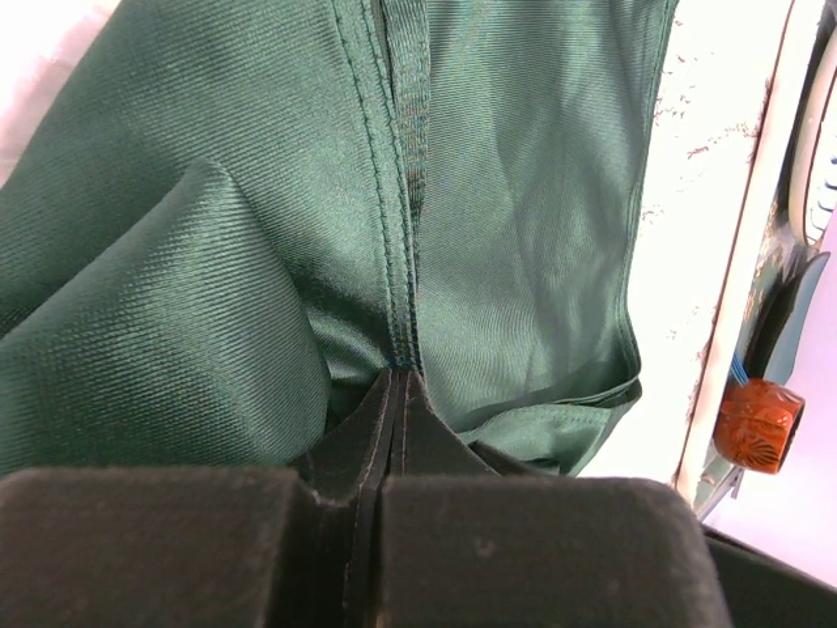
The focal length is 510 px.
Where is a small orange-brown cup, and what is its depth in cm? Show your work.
Position in the image: (760, 418)
Opposite edges: (742, 466), (771, 382)
Span in the image = √((771 − 742)² + (466 − 382)²) = 89 px
Physical span ≈ 7.9 cm
Depth = focal length × physical span / span in the image = 510 × 7.9 / 89 = 45.3 cm
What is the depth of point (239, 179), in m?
0.104
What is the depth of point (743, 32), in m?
0.286
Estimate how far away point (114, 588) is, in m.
0.030
